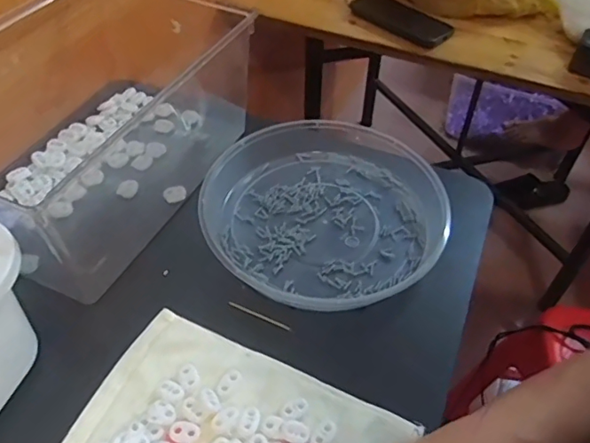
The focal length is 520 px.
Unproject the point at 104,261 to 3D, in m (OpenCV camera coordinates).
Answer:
(-0.174, 0.037, 0.495)

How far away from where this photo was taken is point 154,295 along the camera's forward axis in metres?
0.484

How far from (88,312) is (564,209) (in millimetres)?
1552

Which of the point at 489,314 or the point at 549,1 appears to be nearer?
the point at 549,1

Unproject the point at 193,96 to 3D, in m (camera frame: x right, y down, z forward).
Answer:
(-0.122, -0.152, 0.643)

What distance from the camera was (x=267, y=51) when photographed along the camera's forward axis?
4.042 ft

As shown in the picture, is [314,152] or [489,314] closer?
[314,152]

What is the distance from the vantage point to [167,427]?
38.9 centimetres

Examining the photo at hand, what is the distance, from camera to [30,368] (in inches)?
16.94

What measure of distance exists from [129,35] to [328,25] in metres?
0.331

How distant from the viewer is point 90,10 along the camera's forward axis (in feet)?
2.044

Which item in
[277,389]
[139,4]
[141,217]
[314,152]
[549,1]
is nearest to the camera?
[277,389]

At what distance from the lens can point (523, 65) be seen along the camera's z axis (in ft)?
2.499

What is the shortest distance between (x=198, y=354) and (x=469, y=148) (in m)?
1.638

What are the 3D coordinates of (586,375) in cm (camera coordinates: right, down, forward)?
(21.0, 11.0, 36.6)

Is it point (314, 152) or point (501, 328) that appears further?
point (501, 328)

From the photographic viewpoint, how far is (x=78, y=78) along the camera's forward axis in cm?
63.5

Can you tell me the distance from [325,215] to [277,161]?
0.092 meters

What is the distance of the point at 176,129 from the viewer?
0.624 m

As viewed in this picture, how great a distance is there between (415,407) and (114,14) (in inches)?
21.94

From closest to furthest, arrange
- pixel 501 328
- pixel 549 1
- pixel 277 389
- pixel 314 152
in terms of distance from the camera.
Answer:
pixel 277 389 < pixel 314 152 < pixel 549 1 < pixel 501 328

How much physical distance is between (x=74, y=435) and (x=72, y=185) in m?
0.261

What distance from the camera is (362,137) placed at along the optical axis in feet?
1.910
